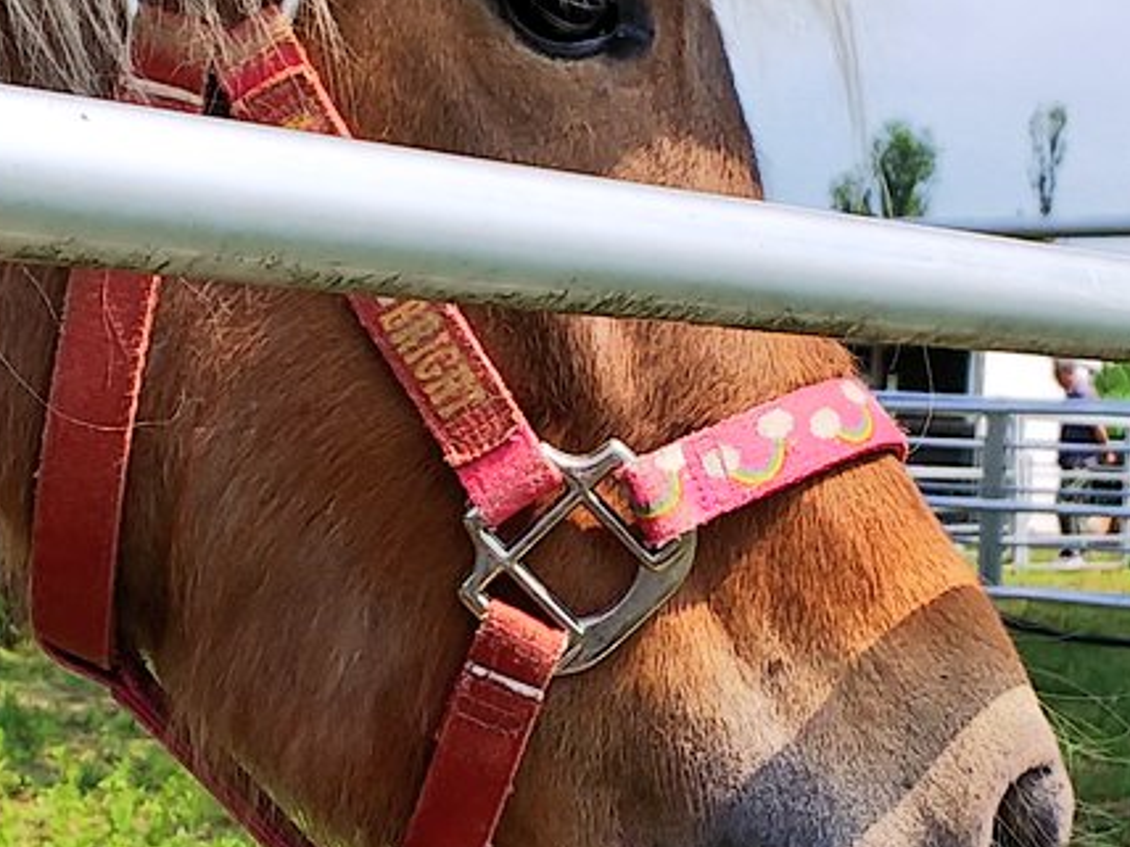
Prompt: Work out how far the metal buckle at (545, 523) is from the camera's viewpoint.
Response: approximately 702 millimetres

